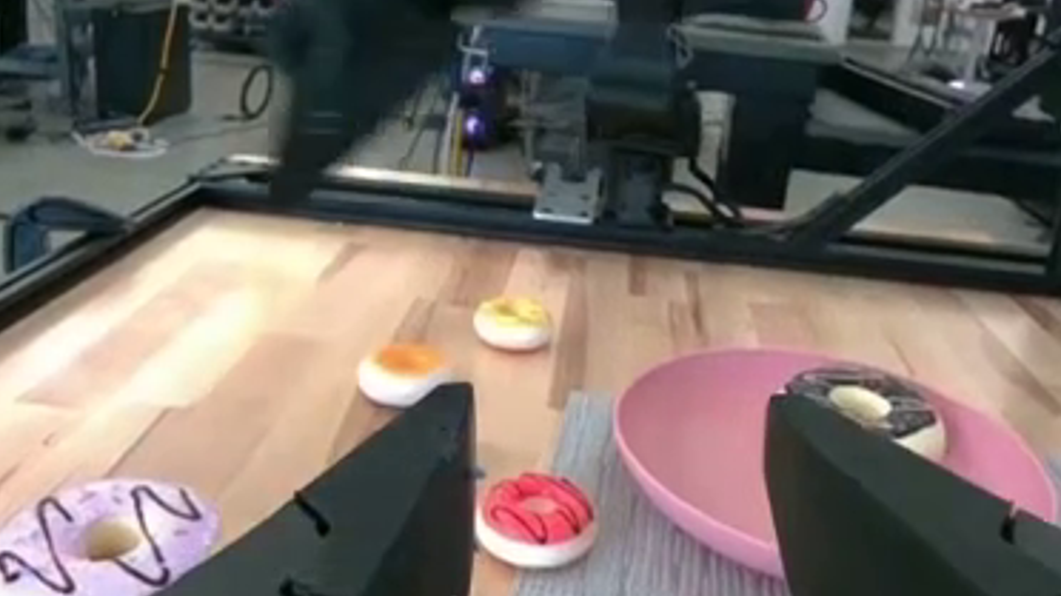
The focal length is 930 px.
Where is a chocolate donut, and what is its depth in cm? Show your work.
Pixel: (862, 392)
Edge pixels: (814, 371), (946, 433)
Apparent span = √((946 − 814)² + (433 − 371)²) = 146 px
Actual span ≈ 7.1 cm
Depth = focal length × actual span ÷ apparent span = 930 × 7.1 ÷ 146 = 45.2 cm
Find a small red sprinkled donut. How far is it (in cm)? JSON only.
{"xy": [531, 517], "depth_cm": 38.1}
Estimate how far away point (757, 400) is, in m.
0.50
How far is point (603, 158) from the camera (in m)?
0.77
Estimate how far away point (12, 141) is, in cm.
381.4
